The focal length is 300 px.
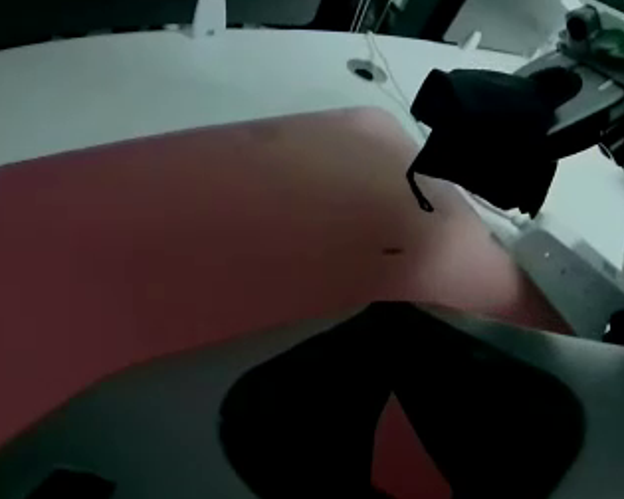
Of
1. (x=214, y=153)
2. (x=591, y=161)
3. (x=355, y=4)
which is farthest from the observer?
(x=355, y=4)

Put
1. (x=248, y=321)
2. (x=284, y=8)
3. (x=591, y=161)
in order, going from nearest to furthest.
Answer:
(x=248, y=321)
(x=284, y=8)
(x=591, y=161)

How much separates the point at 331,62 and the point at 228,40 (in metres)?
0.134

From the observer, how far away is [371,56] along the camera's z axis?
14.55 inches

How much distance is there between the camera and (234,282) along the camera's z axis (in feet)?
0.641

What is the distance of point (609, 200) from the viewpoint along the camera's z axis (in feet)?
1.272

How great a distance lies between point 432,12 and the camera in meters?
0.668

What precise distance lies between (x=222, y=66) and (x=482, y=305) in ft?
1.127

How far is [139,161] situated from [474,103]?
23.2 cm

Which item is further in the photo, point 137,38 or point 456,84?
point 137,38

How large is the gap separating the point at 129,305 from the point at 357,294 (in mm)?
140

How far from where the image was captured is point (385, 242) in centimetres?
23.7

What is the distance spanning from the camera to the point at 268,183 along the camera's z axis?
23.4 cm

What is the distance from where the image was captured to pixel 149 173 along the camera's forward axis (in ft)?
0.685

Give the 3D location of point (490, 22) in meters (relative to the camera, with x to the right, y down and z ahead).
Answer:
(0.405, -0.519, 0.477)

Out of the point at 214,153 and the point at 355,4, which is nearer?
the point at 214,153

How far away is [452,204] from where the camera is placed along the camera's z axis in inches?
10.83

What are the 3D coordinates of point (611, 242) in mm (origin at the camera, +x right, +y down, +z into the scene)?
(466, 24, 339)

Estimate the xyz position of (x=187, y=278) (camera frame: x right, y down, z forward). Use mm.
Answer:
(-76, 19, 189)

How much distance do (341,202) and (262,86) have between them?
15.7 cm

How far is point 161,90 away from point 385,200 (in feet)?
0.752

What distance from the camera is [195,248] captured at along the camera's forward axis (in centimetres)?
19.8

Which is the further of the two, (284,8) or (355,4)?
(355,4)
